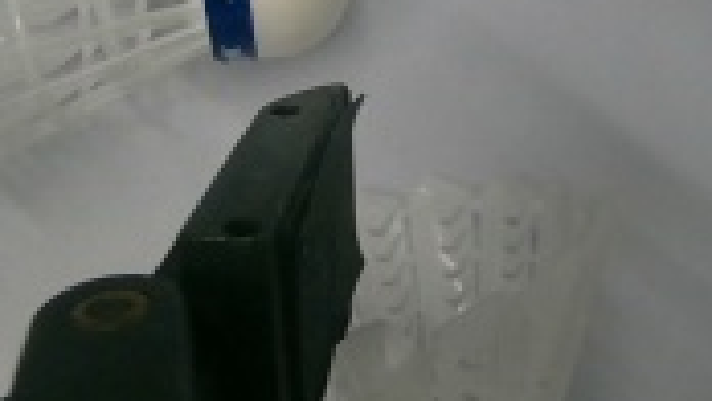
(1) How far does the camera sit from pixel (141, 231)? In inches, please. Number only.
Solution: 6.3
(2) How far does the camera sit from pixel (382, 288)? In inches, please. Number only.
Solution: 5.6
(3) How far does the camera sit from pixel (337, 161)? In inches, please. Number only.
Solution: 3.9
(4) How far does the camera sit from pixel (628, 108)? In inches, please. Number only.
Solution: 5.5
